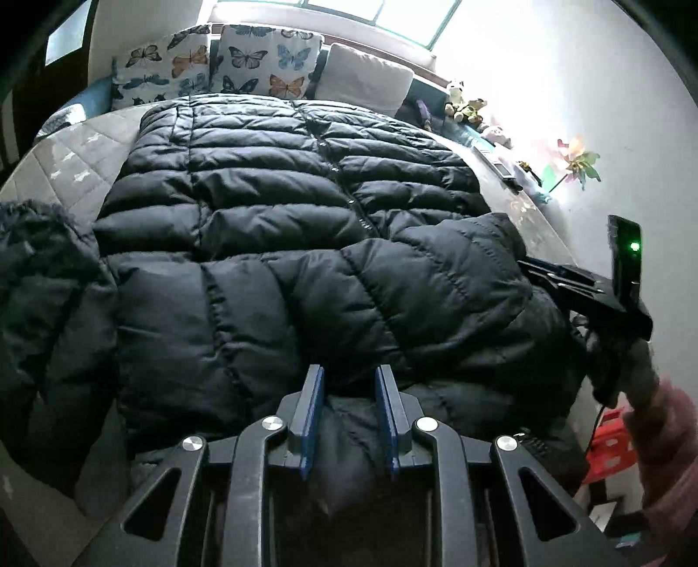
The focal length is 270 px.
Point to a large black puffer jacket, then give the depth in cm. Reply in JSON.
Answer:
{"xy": [284, 227], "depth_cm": 17.3}

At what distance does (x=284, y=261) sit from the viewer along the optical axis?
0.500 feet

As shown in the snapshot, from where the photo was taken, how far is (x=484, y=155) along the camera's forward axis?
2.126 feet

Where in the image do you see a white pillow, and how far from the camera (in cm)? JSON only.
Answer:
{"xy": [367, 79], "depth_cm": 149.9}

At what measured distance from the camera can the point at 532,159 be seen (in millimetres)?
1699

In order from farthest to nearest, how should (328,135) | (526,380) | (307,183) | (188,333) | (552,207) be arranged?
1. (552,207)
2. (328,135)
3. (307,183)
4. (526,380)
5. (188,333)

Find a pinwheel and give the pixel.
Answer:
(576,162)

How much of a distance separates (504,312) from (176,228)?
21.5 centimetres

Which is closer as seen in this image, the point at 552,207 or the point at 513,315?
the point at 513,315

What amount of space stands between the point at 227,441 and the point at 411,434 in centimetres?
5.7

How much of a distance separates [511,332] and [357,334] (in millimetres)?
101

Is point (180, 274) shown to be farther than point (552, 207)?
No

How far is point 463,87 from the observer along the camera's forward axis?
2.058 metres

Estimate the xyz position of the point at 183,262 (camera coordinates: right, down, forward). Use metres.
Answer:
(-0.095, -0.021, 0.132)

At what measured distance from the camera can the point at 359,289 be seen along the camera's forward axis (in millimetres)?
151

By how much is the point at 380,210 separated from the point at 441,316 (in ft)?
0.455

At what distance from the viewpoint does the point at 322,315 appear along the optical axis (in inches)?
5.47

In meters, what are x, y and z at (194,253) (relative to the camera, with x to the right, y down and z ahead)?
(-0.094, -0.028, 0.142)

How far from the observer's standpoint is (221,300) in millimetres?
124

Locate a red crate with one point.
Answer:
[611, 441]

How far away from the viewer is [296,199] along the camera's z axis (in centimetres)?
19.9
